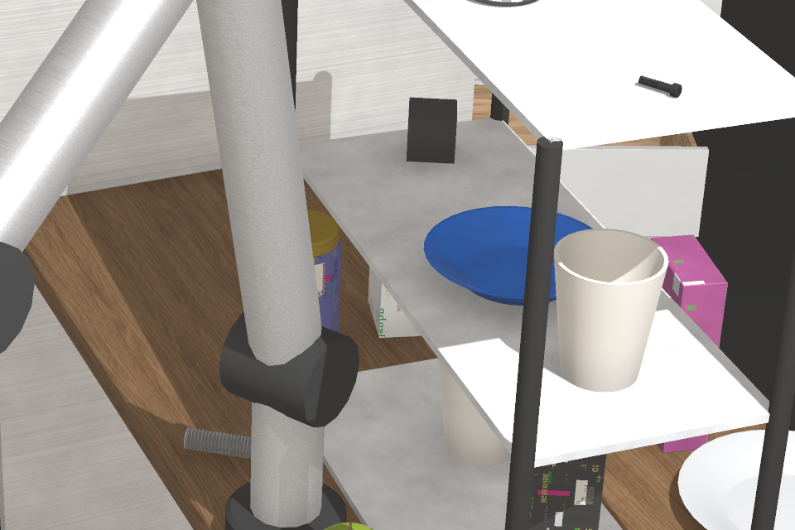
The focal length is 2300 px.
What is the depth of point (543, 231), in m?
1.490
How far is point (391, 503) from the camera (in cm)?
196.1
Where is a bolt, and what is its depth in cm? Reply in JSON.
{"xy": [662, 85], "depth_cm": 153.4}
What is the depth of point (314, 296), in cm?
177.6
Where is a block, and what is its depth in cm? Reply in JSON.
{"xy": [431, 130], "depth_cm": 196.1}
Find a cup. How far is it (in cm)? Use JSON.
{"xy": [604, 310], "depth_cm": 162.6}
